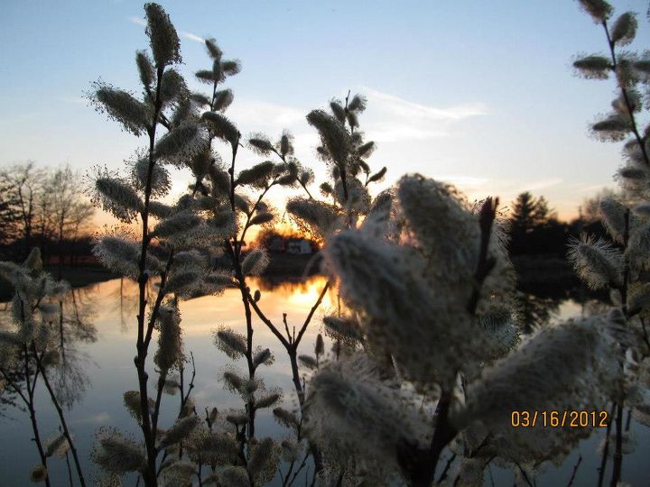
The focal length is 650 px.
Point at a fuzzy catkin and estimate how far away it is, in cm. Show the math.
Position in the image: (548, 374)
Edges: (456, 419), (615, 347)
Apparent size = √((615 - 456)² + (419 - 347)²) = 175 px
Physical size ≈ 4.2 cm
Distance from the camera = focal length · physical size / apparent size = 650 · 4.2 / 175 = 15.6 cm
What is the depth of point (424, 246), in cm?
14.9
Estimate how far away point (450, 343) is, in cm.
14.1
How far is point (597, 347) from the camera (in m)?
0.159
